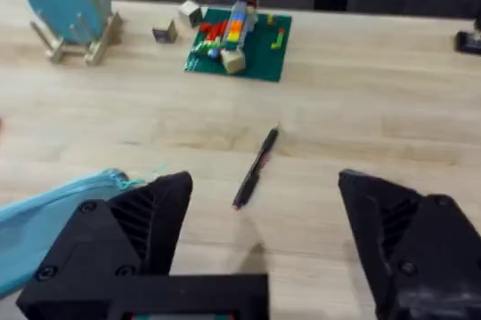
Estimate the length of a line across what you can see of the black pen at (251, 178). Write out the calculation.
Actual size ≈ 13.5 cm
Edges: (236, 209), (278, 126)
Size in the image = √((278 - 236)² + (209 - 126)²) = 93 px
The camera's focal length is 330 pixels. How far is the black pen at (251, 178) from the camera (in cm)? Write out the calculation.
Depth = focal length × actual size / size in the image = 330 × 13.5 / 93 = 47.9 cm
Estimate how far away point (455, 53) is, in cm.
55.0
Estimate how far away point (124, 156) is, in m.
0.47
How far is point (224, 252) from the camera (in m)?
0.40
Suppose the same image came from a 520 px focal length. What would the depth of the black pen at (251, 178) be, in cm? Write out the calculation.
Depth = focal length × actual size / size in the image = 520 × 13.5 / 93 = 75.5 cm
